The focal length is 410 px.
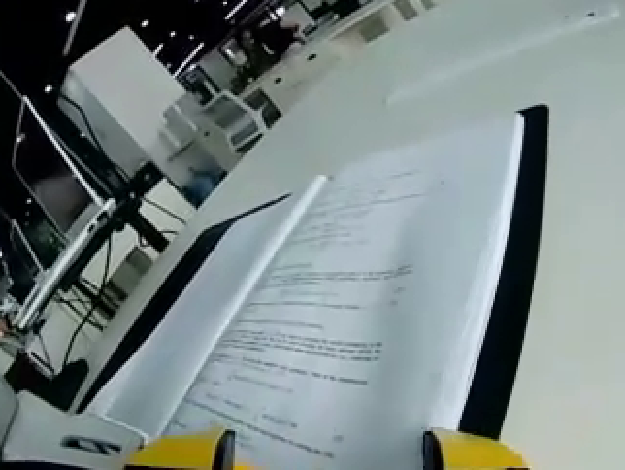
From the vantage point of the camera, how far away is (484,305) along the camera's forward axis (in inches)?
5.96

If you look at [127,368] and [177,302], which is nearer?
[127,368]

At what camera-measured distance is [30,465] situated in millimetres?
106

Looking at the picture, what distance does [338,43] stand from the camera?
2.56 metres

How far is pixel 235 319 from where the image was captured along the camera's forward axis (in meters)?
0.28

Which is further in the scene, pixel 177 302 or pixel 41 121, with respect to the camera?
pixel 41 121

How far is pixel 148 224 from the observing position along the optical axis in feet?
2.62

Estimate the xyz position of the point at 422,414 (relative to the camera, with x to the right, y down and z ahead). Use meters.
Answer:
(0.039, 0.063, 0.131)

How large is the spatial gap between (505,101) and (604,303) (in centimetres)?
20.9

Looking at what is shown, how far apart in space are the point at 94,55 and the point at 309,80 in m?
3.00

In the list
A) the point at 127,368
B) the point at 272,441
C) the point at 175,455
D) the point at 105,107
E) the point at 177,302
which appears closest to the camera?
the point at 175,455

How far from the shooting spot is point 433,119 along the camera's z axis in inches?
13.46

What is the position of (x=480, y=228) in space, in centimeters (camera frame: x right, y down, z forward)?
(8.1, -0.4, 18.6)

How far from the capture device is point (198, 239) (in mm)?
575

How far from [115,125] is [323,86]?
388.4 centimetres

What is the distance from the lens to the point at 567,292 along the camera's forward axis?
0.13 m

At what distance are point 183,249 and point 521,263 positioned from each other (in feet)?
1.74

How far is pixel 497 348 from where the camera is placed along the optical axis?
0.14 metres

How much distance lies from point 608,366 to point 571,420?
2.2 centimetres

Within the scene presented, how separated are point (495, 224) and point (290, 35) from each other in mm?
5044

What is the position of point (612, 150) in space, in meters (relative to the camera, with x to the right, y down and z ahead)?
(0.152, -0.045, 0.165)

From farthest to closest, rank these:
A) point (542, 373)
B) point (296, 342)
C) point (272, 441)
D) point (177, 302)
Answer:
1. point (177, 302)
2. point (296, 342)
3. point (272, 441)
4. point (542, 373)

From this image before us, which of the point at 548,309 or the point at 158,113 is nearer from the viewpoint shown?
the point at 548,309
